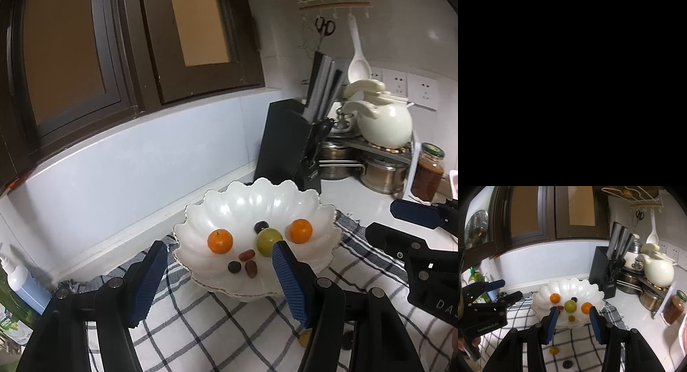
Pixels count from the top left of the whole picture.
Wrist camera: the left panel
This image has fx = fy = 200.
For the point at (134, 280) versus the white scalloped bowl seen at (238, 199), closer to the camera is the point at (134, 280).
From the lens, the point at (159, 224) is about 39 centimetres away.
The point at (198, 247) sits 34 centimetres from the camera.
